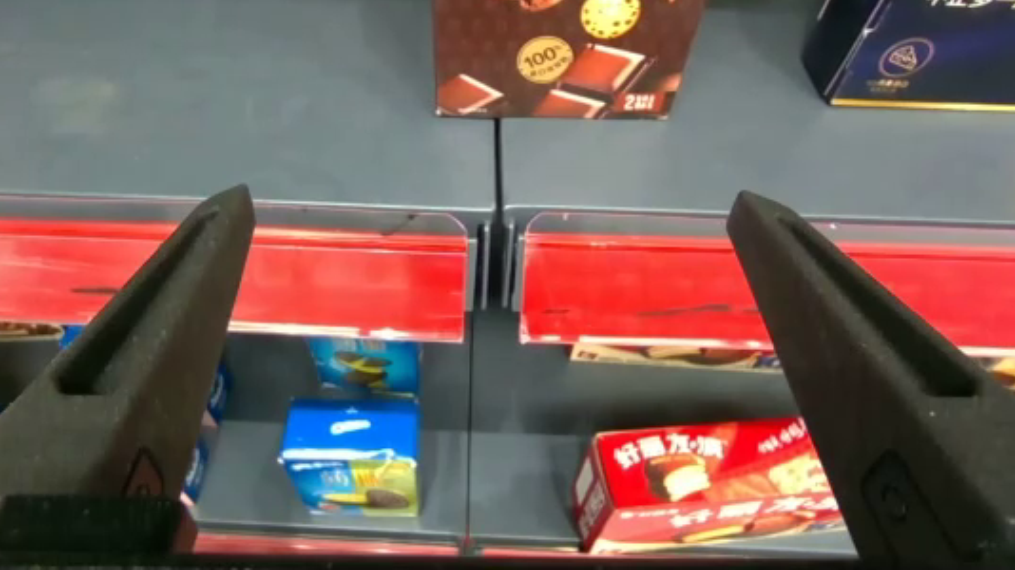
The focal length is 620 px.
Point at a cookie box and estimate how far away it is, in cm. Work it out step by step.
Pixel: (346, 458)
Opposite edges: (280, 457), (417, 457)
Span in the image = 417 - 280 = 137 px
Real span ≈ 10.2 cm
Distance from the camera = focal length * real span / span in the image = 620 * 10.2 / 137 = 46.2 cm
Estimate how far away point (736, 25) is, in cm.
28.8
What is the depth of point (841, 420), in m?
0.09
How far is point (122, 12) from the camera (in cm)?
29.7
